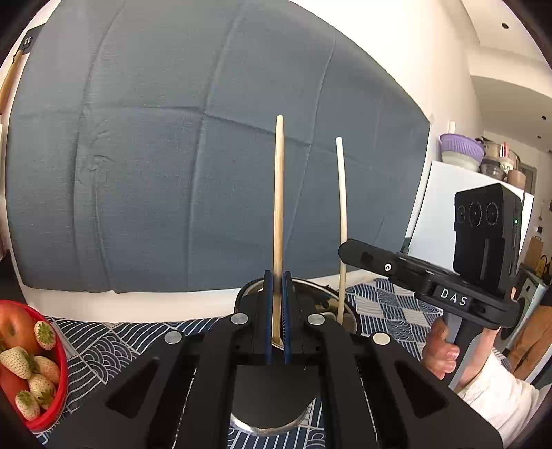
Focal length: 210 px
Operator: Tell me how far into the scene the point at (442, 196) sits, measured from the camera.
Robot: 675 mm.
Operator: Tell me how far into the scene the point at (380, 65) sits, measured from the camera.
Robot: 399 mm.
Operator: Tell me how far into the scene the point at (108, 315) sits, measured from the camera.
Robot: 240 mm.
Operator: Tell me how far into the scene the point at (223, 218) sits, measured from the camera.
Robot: 348 mm.
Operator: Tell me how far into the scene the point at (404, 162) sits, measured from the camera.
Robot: 584 mm.
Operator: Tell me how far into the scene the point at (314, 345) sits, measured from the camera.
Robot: 67 mm.
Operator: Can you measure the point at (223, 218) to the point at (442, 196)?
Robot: 851 mm.
